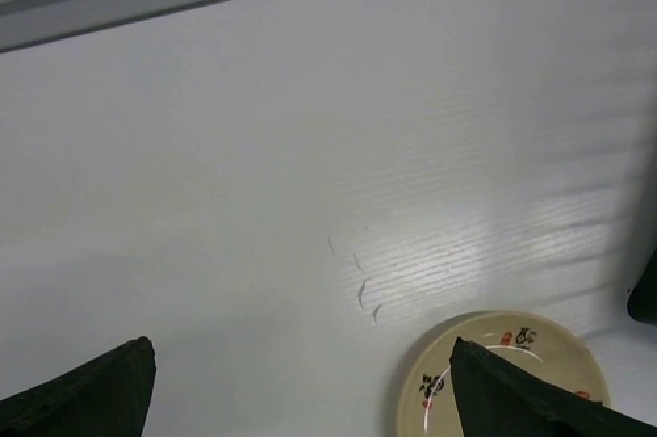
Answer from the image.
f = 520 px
Along the camera's viewing axis, the beige plate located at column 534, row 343 is 35.8 cm out.
Relative to the end effector, the beige plate falls on the right.
